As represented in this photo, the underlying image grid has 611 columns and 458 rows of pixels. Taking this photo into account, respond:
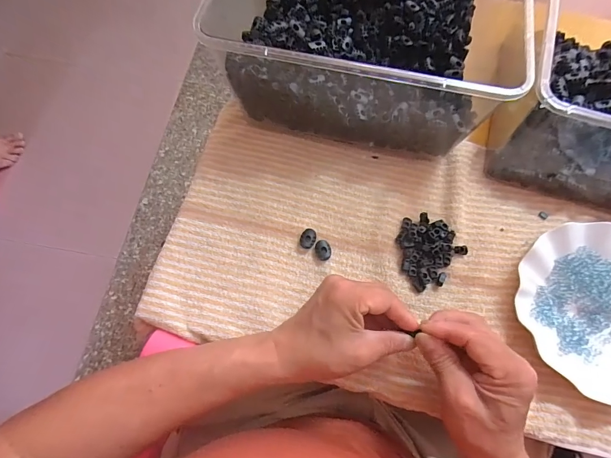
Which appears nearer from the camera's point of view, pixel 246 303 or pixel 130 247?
pixel 246 303

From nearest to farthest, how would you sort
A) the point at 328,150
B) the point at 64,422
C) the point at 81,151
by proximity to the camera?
the point at 64,422 < the point at 328,150 < the point at 81,151

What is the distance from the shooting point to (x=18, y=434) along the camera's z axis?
0.26 m

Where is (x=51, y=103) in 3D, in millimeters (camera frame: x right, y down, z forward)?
(-824, -404, 1125)

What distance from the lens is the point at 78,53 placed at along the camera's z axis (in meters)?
1.15

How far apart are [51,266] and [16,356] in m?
0.32

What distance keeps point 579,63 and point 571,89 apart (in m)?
0.06

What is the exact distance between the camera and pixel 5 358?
1145 millimetres

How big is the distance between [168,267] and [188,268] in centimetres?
2.1

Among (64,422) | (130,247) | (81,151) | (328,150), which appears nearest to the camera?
(64,422)

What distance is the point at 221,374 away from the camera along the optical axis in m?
0.28

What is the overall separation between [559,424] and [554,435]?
0.44 inches

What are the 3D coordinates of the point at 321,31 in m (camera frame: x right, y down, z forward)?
(0.021, -0.252, 0.443)

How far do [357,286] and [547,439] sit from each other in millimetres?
245

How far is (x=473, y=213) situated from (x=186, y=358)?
347 mm

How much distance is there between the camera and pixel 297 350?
0.921ft

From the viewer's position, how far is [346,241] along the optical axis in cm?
39.1

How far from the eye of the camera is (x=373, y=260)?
382 millimetres

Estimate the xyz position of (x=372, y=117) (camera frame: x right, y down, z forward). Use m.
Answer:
(0.076, -0.124, 0.386)

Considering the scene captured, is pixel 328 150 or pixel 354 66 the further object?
pixel 328 150

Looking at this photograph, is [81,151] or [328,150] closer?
[328,150]

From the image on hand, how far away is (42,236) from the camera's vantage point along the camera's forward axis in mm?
1233

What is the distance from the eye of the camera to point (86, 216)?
52.50 inches
